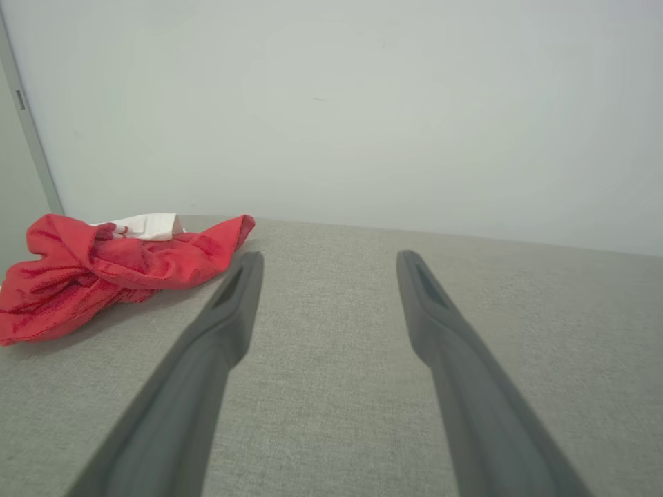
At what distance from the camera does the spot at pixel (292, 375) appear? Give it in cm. 25.5
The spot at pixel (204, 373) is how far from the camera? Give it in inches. 2.7
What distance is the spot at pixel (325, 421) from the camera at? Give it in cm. 22.5
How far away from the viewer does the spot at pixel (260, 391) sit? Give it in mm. 244
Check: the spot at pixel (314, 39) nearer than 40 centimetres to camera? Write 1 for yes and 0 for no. 0
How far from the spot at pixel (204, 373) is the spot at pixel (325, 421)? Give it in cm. 18.1
